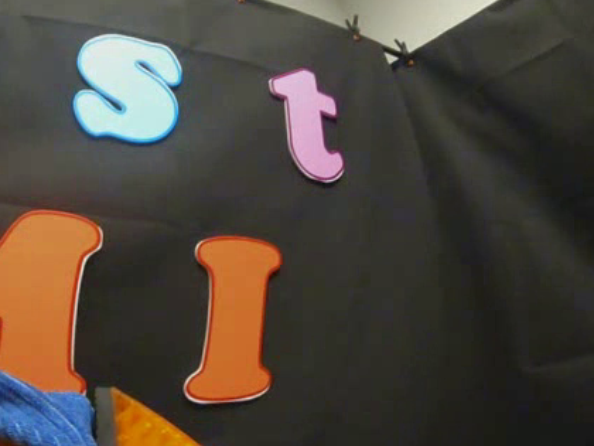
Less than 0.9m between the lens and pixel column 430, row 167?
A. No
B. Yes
A
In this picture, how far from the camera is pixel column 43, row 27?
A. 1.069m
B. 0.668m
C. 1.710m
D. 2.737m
B
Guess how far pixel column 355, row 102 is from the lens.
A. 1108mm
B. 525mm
A
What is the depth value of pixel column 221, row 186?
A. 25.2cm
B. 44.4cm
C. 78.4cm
C
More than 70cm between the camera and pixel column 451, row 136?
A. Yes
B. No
A
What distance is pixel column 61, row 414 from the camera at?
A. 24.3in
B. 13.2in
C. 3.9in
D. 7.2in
C
